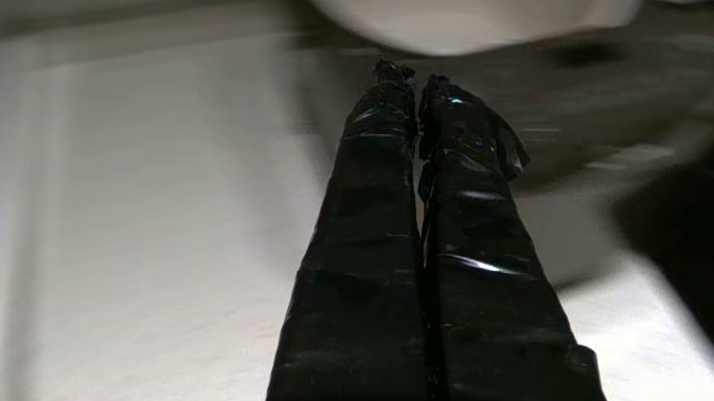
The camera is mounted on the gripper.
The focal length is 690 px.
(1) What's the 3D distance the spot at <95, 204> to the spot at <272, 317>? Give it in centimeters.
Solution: 19.6 cm
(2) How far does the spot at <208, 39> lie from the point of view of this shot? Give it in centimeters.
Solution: 71.9 cm
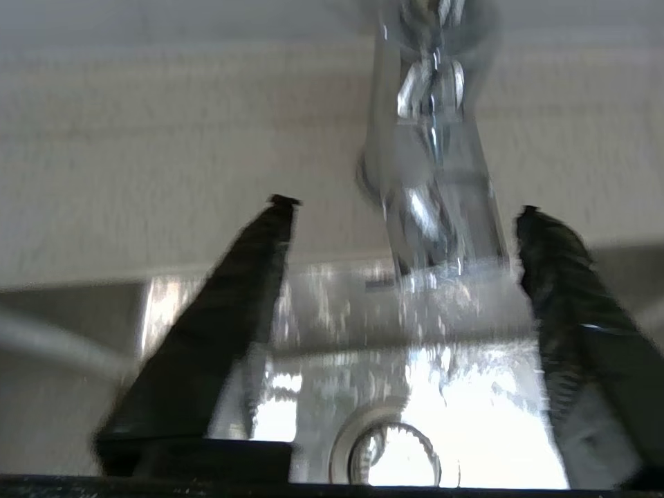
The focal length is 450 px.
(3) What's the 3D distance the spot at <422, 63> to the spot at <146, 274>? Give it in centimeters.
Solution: 17.7 cm
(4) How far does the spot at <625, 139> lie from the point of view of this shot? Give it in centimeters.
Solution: 27.7 cm
